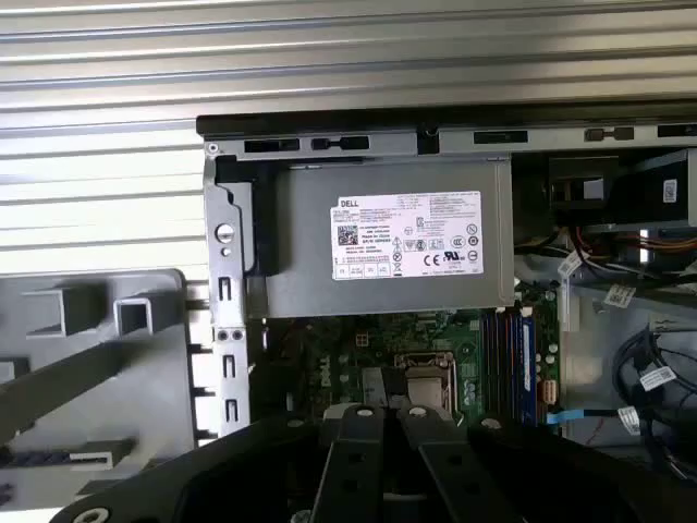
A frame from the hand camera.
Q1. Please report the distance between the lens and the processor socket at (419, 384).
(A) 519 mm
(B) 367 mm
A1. (B) 367 mm

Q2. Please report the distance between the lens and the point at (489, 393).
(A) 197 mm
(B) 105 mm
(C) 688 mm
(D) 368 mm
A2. (D) 368 mm

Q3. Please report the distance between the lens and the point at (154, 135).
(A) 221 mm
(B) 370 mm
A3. (B) 370 mm

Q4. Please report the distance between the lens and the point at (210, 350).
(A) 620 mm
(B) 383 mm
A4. (B) 383 mm

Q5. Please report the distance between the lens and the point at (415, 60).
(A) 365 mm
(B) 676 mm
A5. (A) 365 mm

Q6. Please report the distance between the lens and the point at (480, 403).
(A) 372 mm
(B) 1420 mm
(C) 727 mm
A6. (A) 372 mm

